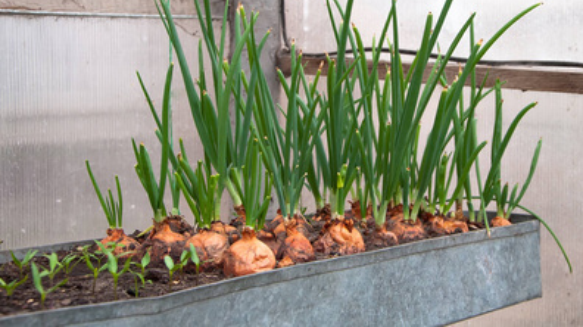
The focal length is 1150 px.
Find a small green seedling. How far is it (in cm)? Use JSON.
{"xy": [114, 264], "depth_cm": 106.8}
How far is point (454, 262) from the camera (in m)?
1.291
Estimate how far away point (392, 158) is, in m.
1.342
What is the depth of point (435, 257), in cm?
126.9
